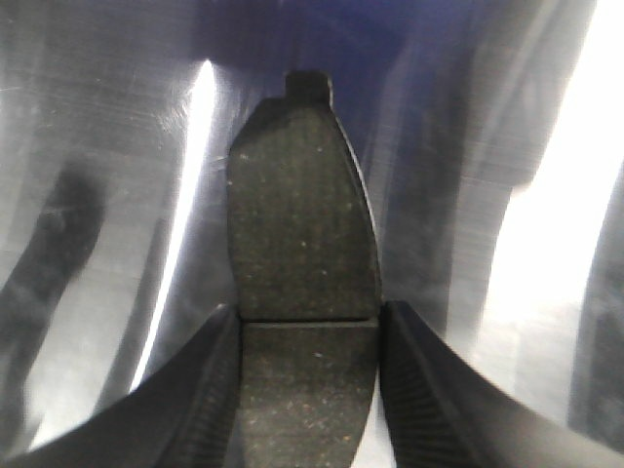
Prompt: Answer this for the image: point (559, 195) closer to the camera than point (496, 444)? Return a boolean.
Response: false

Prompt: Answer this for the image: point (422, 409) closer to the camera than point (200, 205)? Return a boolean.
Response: true

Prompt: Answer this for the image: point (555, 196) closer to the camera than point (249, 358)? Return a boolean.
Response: false

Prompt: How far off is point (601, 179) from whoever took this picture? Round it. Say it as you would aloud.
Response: twenty-five centimetres

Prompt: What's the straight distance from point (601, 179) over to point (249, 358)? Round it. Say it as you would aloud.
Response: twenty-two centimetres

